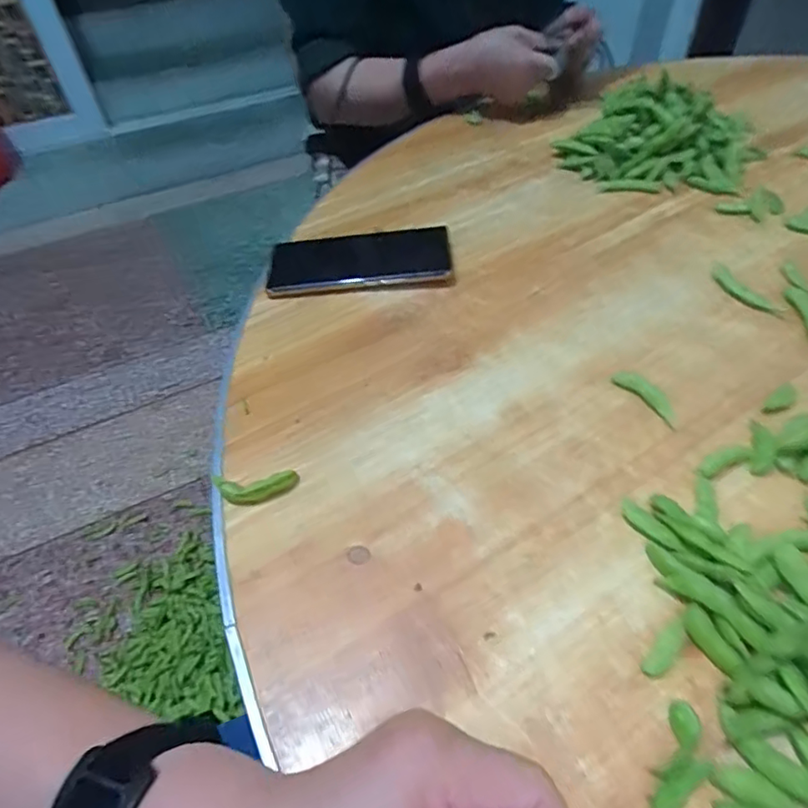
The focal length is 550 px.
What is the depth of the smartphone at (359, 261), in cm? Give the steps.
Edge pixels: (267, 274), (452, 255)
True size across the view ≈ 16.5 cm
Size in the image = √((452 - 267)² + (274 - 255)²) = 186 px
Depth = focal length · true size / size in the image = 550 · 16.5 / 186 = 48.8 cm
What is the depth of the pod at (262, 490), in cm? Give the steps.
Edge pixels: (214, 485), (299, 477)
True size across the view ≈ 5.4 cm
Size in the image = √((299 - 214)² + (485 - 477)²) = 85 px
Depth = focal length · true size / size in the image = 550 · 5.4 / 85 = 34.9 cm
